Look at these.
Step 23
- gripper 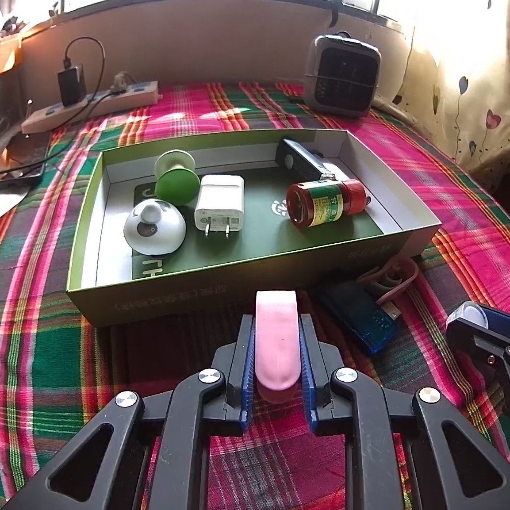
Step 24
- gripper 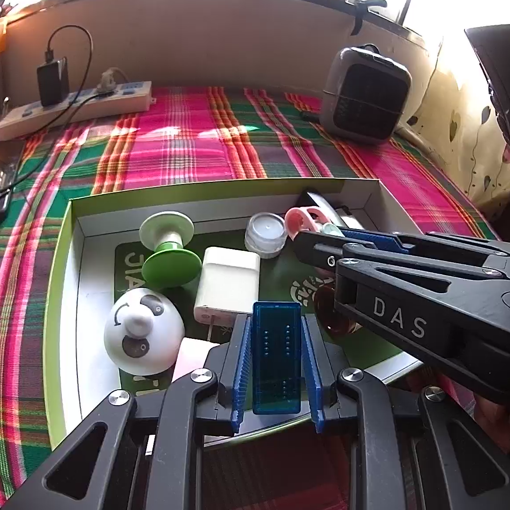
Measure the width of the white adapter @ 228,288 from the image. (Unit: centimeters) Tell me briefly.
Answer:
3.1 centimeters, roughly.
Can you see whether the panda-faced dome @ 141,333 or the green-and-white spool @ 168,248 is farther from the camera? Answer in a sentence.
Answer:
My answer is the green-and-white spool.
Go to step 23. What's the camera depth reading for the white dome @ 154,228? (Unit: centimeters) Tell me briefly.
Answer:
Roughly 15.5 centimeters from the viewpoint.
